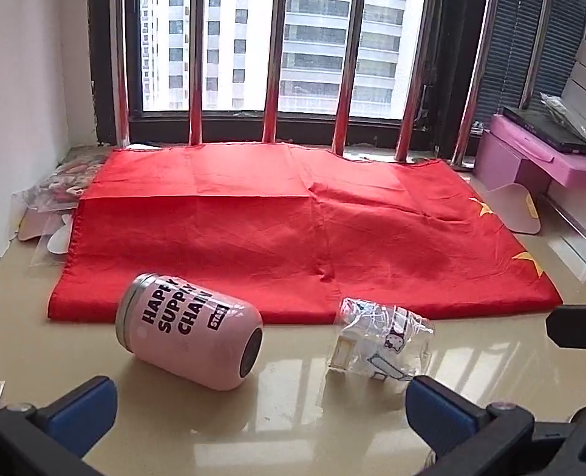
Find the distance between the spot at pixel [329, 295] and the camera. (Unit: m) 0.516
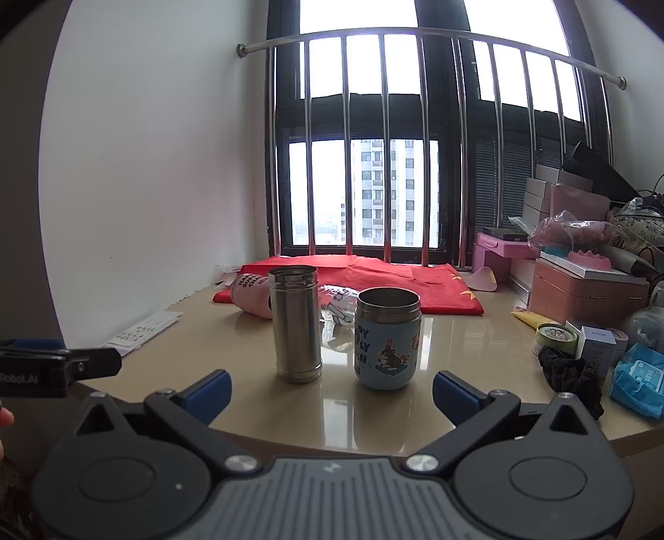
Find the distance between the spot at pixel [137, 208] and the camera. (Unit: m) 0.578
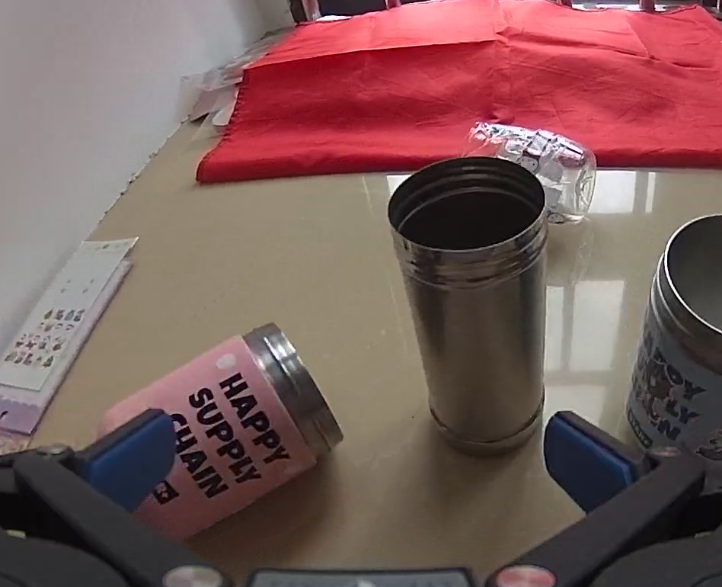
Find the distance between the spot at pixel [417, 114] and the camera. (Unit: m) 0.567
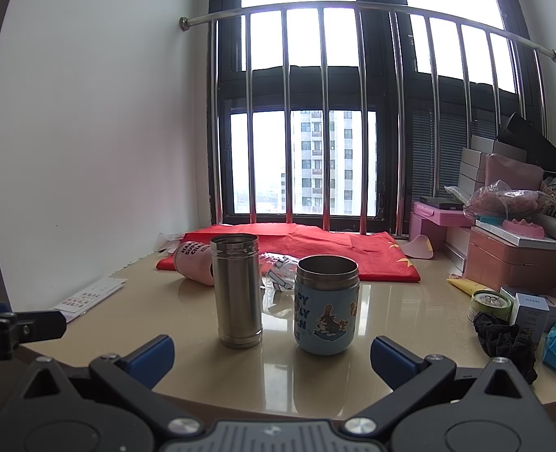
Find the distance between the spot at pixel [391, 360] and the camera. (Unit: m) 0.104
